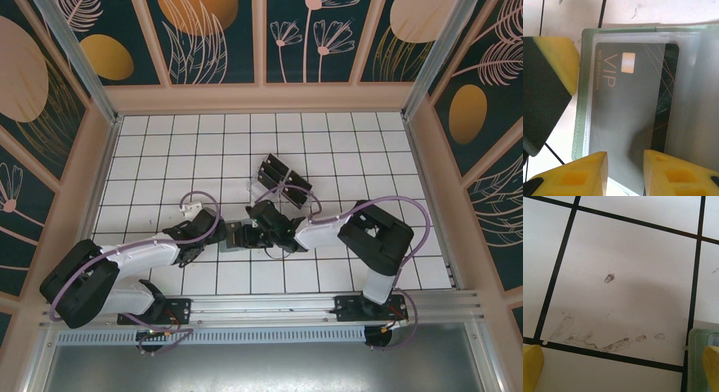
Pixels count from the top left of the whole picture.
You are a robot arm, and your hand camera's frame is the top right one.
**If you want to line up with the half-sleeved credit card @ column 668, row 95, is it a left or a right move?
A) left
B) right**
B) right

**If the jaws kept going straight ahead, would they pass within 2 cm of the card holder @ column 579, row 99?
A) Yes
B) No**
B) No

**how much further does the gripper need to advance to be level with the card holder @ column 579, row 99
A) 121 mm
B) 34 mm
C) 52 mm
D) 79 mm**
C) 52 mm

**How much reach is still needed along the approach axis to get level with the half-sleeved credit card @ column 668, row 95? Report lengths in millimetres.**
14 mm.

